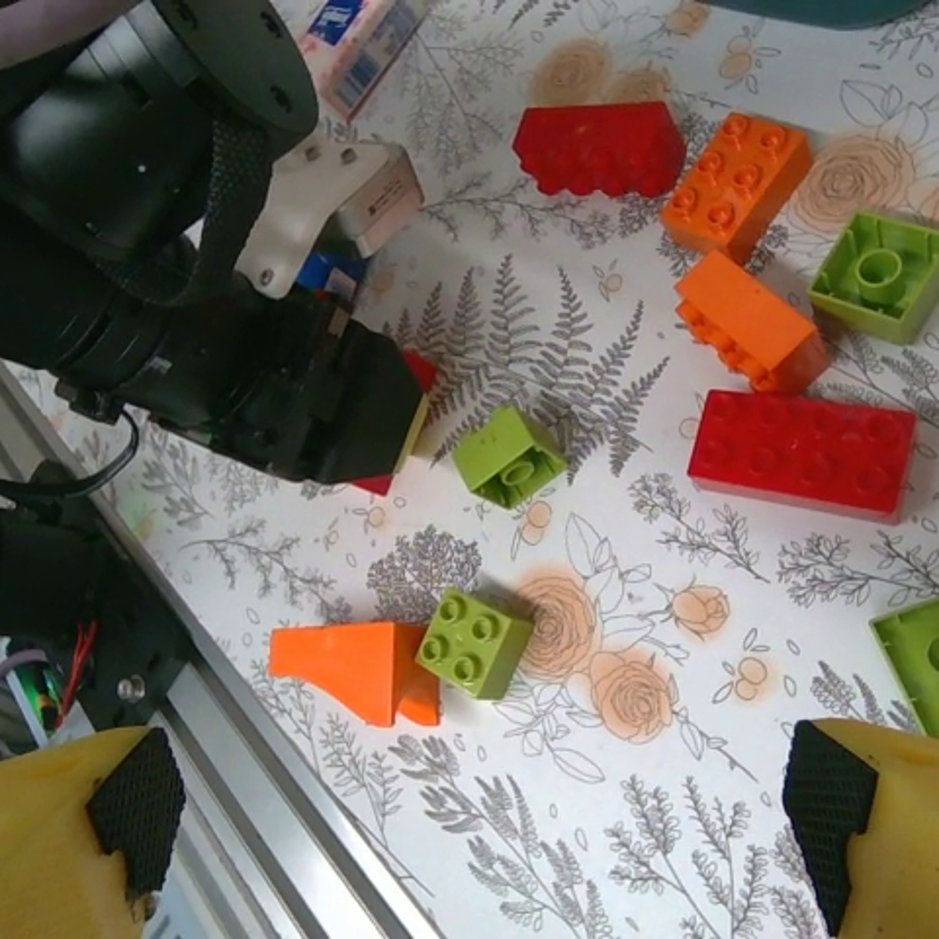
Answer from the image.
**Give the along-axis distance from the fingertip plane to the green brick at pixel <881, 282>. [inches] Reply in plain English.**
Moving straight along its axis, the tool tip reaches the level of the green brick at pixel <881, 282> after 7.0 inches.

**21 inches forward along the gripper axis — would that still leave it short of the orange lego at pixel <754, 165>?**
No

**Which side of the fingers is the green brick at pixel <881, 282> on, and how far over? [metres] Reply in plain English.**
To be in line with the green brick at pixel <881, 282>, the fingertips should slide 0.132 metres right.

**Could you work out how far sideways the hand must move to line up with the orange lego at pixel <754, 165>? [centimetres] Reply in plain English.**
Lining my fingers up with the orange lego at pixel <754, 165> takes a sideways move of 10.1 centimetres right.

